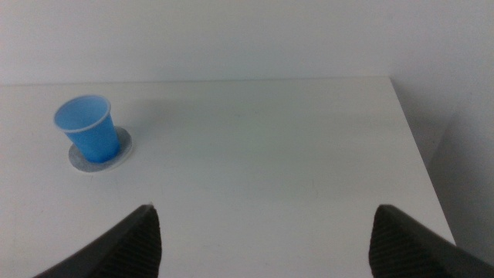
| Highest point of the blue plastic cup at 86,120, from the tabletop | 82 millimeters. |
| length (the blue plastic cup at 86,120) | 92 millimeters. |
